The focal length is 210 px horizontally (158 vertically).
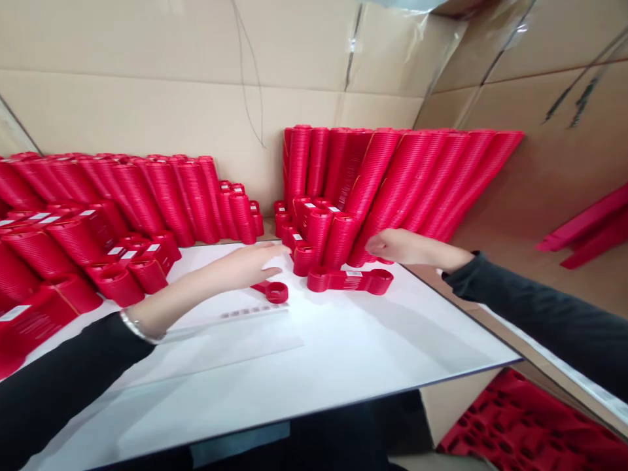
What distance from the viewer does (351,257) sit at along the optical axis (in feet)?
1.588

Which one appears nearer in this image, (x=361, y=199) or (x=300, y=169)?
(x=361, y=199)

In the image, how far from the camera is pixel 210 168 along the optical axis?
40.6cm

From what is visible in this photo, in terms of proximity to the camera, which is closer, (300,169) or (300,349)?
(300,349)

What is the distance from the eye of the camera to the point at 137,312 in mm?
168

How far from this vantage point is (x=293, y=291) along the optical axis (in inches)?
15.32

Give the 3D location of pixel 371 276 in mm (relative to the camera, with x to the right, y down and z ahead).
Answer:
(98, 97, 387)

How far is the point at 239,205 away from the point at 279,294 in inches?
10.33

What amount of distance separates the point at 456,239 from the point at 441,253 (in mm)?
349

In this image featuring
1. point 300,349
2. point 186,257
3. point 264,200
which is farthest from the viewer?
point 264,200

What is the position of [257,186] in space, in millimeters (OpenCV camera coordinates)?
(-178, -202, 619)

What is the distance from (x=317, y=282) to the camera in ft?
1.280

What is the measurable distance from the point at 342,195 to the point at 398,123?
1.238 ft

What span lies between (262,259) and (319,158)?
0.351m

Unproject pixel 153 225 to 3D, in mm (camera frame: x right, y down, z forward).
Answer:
(-360, -29, 409)

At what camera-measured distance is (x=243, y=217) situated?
46.2 cm

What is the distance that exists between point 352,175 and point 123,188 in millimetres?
456

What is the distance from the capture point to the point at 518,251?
449 mm

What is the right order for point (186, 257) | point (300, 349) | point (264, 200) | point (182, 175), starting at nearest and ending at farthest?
point (300, 349), point (182, 175), point (186, 257), point (264, 200)

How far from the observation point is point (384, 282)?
0.385m

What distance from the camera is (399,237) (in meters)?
0.299

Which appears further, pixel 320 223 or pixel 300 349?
pixel 320 223

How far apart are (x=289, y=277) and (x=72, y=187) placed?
47.2 cm
